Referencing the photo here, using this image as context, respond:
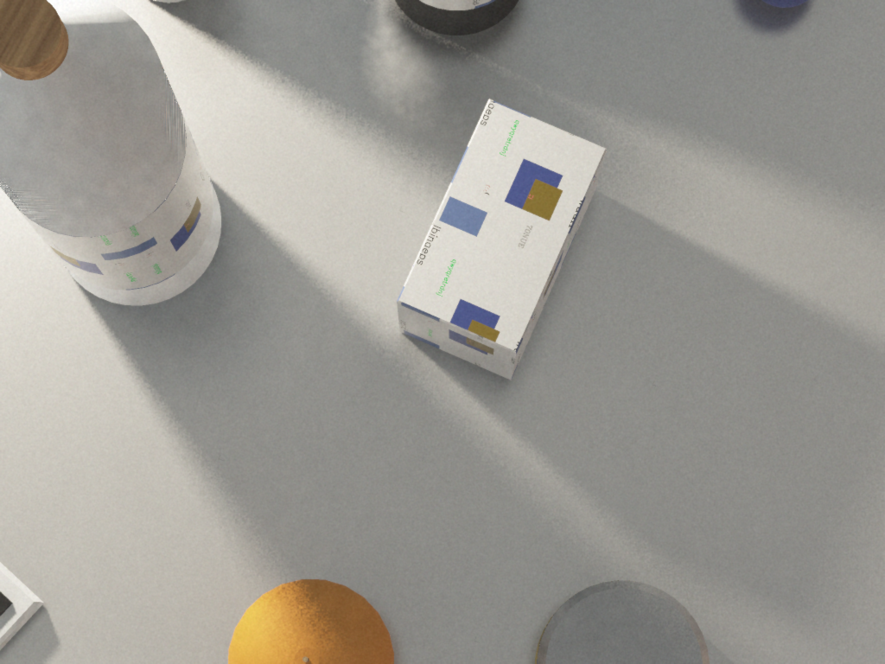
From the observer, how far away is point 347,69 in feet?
3.70

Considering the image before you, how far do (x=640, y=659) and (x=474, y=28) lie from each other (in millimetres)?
343

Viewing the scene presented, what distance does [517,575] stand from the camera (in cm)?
107.7

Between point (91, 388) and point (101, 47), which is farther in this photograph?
point (91, 388)

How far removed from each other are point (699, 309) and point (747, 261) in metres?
0.04

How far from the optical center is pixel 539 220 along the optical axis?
3.377 feet

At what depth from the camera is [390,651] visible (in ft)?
3.35

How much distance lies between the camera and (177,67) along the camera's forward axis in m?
1.13

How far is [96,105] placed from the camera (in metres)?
0.85

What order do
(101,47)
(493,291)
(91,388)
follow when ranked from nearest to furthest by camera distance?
(101,47), (493,291), (91,388)

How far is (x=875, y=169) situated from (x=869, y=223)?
30 mm

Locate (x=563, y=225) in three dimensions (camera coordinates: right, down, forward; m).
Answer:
(0.059, -0.052, 1.029)

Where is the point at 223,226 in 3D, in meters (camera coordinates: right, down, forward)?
(-0.115, -0.056, 1.111)

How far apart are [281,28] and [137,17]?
77 millimetres

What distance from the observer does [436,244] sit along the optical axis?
3.370ft

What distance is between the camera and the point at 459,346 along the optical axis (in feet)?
3.50

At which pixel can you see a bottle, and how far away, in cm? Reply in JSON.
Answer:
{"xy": [102, 151], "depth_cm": 86.4}

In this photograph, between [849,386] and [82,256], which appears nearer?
[82,256]
